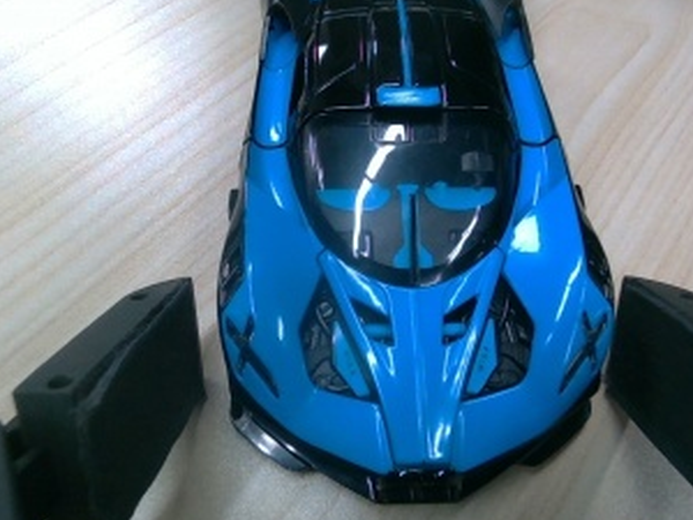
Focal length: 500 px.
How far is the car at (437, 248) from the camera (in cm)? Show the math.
True size ~ 6.2 cm
Endpoints: (225, 248), (601, 248)
Apparent size = 601 - 225 = 376 px
Distance from the camera = focal length * true size / apparent size = 500 * 6.2 / 376 = 8.2 cm
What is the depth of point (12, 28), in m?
0.153
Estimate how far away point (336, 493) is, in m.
0.092
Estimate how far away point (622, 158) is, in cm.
13.0
